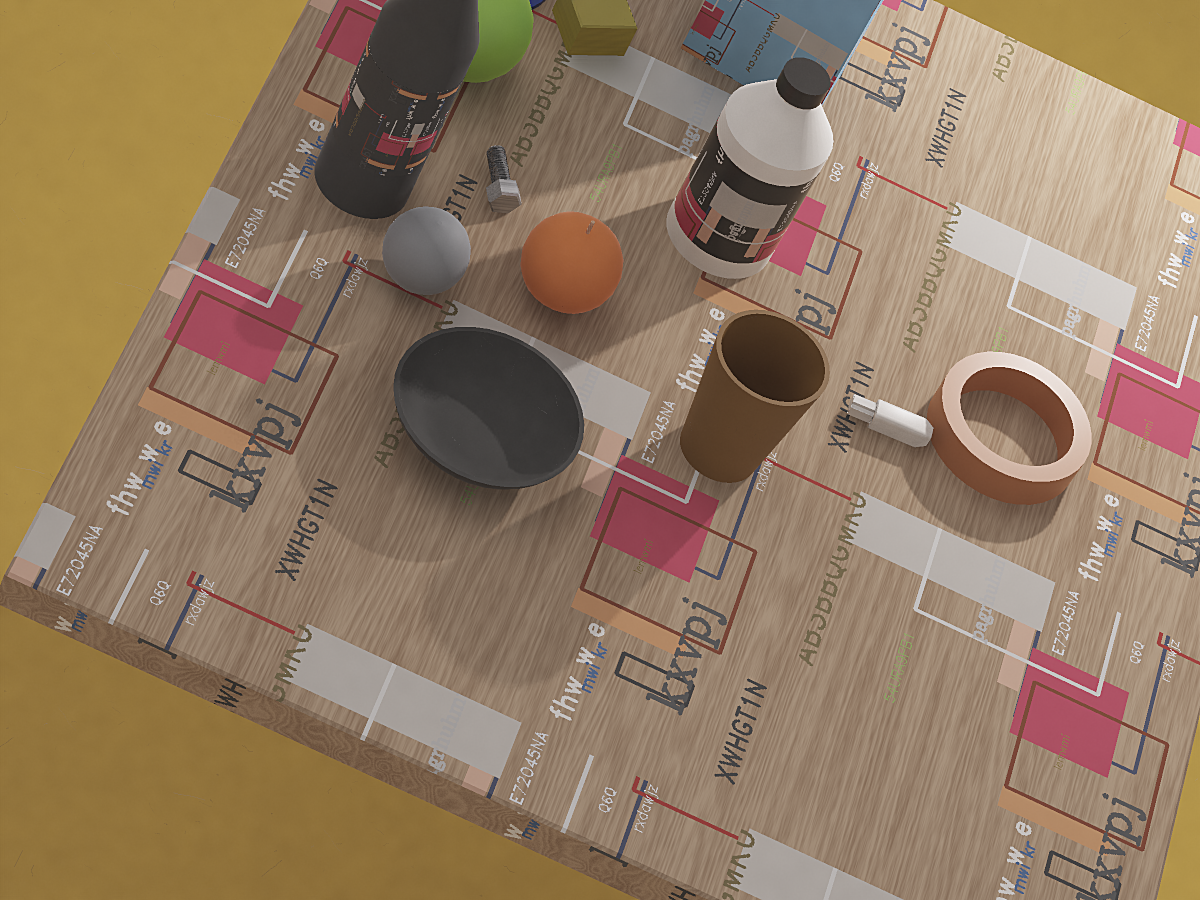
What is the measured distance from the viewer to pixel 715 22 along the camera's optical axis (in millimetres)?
2547

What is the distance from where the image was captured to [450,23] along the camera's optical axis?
2275 mm

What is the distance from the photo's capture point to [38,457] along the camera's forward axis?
10.066 feet

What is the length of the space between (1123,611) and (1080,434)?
11.8cm

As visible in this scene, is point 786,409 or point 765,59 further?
point 765,59

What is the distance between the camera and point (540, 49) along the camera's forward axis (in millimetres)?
2529

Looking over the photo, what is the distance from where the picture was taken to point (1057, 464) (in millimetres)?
2426

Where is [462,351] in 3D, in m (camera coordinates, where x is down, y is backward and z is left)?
(-0.058, -2.330, 0.080)

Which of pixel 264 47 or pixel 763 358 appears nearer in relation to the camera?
pixel 763 358

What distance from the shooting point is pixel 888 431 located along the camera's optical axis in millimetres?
2421

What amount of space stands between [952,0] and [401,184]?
1.48 m

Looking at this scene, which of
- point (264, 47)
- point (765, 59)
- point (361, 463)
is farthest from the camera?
point (264, 47)

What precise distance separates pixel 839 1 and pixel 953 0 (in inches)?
50.53

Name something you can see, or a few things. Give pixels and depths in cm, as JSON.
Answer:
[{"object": "ball", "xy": [426, 250], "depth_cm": 232.8}, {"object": "plug", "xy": [892, 421], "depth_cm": 241.6}]

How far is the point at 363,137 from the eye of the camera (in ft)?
7.68

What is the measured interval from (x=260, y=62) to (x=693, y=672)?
50.23 inches

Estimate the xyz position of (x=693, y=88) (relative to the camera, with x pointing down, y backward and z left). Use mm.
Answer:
(-232, -2555, -60)

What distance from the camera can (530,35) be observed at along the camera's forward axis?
2467 millimetres
